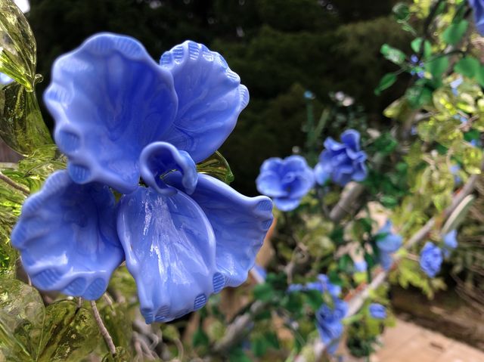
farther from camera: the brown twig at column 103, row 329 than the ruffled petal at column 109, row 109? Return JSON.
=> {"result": true}
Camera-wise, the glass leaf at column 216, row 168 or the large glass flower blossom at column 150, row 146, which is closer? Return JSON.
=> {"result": "large glass flower blossom"}
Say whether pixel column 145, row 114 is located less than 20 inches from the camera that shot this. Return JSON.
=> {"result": true}
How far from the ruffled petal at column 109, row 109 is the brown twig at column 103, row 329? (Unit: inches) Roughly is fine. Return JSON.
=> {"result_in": 4}
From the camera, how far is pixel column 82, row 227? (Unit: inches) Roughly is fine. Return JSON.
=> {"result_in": 8}
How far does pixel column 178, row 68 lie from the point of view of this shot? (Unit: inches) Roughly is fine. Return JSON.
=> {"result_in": 9}
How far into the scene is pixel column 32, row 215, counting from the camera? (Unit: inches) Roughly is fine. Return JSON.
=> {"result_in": 8}
